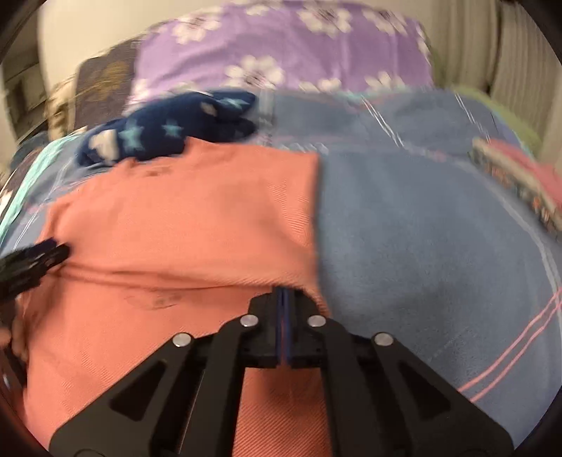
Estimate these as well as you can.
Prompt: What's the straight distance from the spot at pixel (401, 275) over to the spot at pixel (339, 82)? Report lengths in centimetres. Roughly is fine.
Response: 86

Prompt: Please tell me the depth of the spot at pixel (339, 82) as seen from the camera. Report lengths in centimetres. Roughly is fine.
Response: 72

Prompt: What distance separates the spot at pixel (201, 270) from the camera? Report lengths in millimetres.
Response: 126

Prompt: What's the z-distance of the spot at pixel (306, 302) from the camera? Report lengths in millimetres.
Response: 93

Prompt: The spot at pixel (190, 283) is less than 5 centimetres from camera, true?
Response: No

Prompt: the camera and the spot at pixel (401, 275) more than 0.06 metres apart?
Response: Yes

